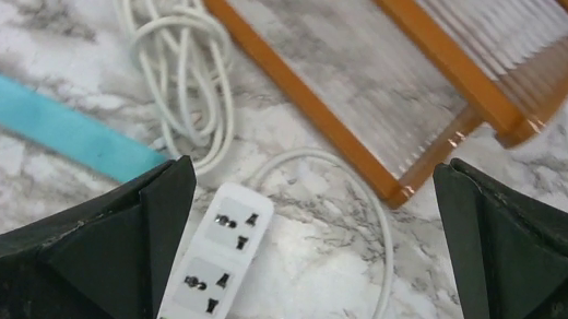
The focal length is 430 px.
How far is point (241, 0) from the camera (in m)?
0.427
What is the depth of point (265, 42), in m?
0.421
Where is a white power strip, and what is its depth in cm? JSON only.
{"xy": [205, 281], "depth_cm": 32.0}
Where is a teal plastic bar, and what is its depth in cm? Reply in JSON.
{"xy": [40, 119], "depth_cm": 30.4}
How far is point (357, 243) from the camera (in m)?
0.390
